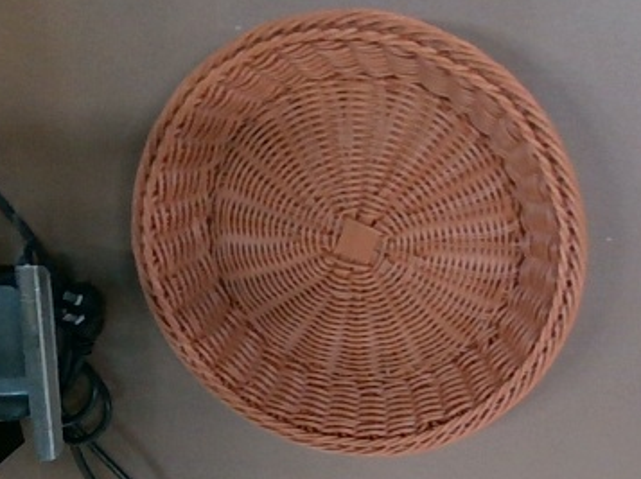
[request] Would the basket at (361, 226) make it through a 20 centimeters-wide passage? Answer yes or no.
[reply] No.
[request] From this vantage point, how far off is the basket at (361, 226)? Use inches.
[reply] The depth is 18.9 inches.
